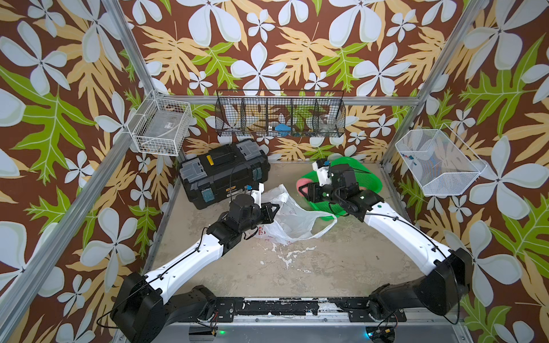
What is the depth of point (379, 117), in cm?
104.1
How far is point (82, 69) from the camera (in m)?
0.596
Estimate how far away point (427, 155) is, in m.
0.906
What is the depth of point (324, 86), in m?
0.918
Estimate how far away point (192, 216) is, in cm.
100.8
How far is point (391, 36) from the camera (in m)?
0.775
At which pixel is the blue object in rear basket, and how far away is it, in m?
(283, 129), 0.961 m
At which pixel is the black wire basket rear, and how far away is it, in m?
(248, 113), 0.999 m
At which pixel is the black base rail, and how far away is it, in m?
(355, 309), 0.757 m
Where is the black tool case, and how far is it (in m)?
(208, 179), 0.920 m
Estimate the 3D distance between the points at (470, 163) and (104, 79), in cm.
125.0
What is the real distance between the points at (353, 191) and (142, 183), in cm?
82.4
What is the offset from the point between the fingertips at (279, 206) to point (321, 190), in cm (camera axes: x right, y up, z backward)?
13.7, 6.3, 8.4
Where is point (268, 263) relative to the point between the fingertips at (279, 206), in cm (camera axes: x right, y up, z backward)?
-4.3, -24.7, -8.8
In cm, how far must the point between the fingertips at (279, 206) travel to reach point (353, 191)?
27.6
